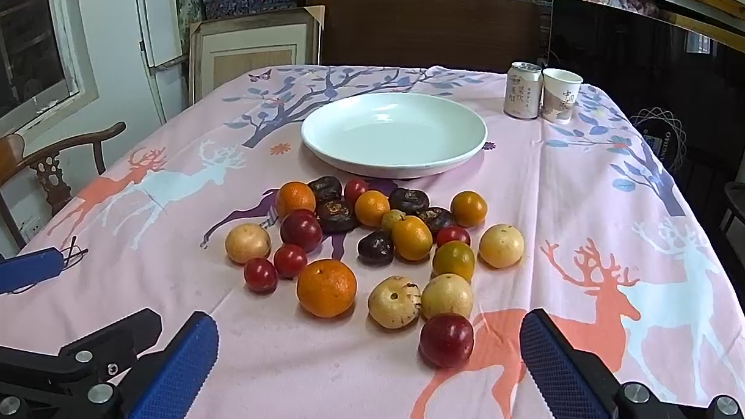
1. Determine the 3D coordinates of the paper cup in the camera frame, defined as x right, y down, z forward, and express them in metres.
(0.320, -0.205, 0.541)
